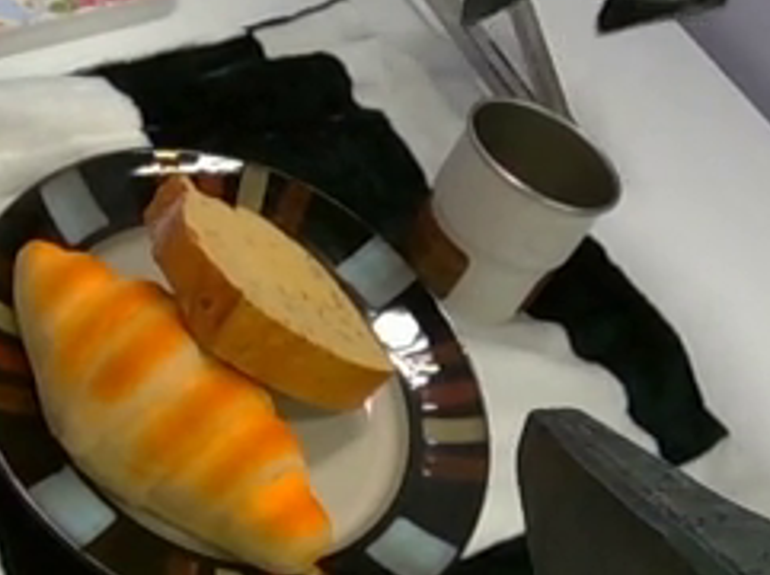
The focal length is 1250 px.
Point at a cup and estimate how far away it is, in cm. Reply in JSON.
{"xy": [522, 186], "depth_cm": 53.3}
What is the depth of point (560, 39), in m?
0.807
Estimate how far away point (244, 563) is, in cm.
45.1
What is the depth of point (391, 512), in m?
0.491
